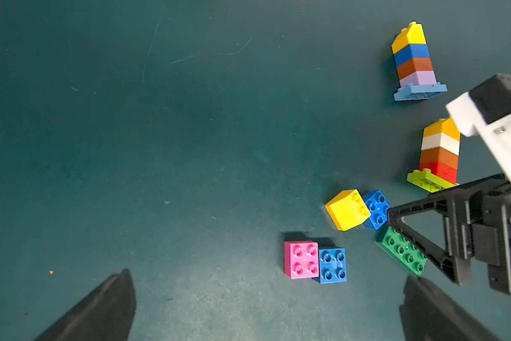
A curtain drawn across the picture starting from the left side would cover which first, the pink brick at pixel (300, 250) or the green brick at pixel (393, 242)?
the pink brick
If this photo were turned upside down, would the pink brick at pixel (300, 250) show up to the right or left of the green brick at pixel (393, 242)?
right
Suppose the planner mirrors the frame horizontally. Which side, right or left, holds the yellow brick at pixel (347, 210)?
left
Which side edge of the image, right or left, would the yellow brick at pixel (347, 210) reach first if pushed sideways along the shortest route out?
right
